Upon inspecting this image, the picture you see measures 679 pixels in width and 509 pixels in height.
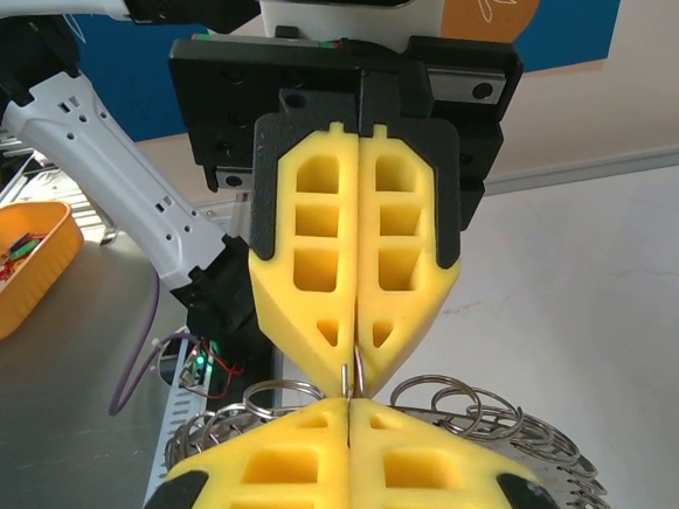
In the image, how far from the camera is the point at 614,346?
46.4cm

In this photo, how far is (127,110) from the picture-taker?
0.659 metres

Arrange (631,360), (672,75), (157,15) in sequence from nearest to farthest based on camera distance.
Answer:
(157,15)
(631,360)
(672,75)

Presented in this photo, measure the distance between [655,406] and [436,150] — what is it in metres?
0.433

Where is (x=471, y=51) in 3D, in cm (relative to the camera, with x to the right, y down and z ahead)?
(3.9, -5.9, 13.3)

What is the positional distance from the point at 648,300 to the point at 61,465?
0.647 m

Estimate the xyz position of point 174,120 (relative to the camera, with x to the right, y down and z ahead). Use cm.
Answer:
(-24.2, -19.7, 67.7)

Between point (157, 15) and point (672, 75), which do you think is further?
point (672, 75)

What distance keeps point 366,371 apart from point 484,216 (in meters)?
0.577

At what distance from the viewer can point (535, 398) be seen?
438 millimetres

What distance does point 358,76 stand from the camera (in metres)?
0.123

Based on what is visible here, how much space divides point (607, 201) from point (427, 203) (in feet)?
2.037

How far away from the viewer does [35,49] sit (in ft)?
1.139

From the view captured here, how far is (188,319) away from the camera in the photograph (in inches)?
17.97

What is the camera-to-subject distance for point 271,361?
51.4 cm

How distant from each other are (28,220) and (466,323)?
0.698 metres

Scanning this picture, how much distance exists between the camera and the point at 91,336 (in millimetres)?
589

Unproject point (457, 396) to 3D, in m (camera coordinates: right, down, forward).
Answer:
(0.117, 0.141, 0.452)

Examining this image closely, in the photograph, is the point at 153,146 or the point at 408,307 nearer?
the point at 408,307

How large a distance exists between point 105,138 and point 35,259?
35.1 cm

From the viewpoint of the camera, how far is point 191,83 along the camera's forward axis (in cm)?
12.5

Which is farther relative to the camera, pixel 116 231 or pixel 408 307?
pixel 116 231

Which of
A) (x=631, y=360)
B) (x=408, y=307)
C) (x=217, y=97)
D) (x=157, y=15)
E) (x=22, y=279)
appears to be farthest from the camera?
(x=22, y=279)
